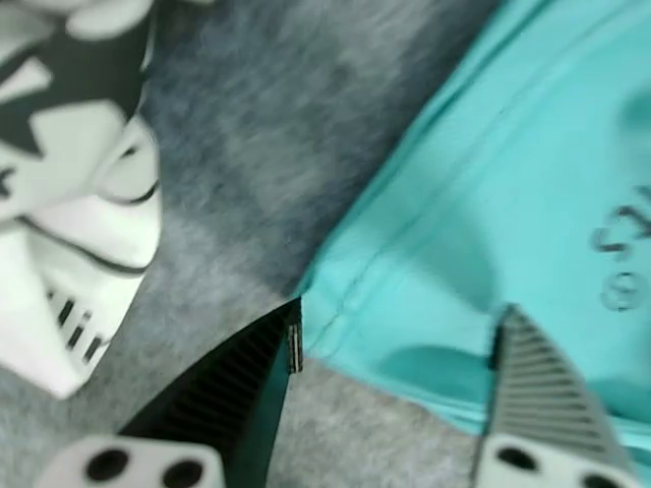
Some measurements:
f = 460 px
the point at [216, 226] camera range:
13 cm.
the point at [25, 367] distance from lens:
11 cm.
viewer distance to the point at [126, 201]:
11 cm.
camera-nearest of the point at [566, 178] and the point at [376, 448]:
The point at [566, 178].
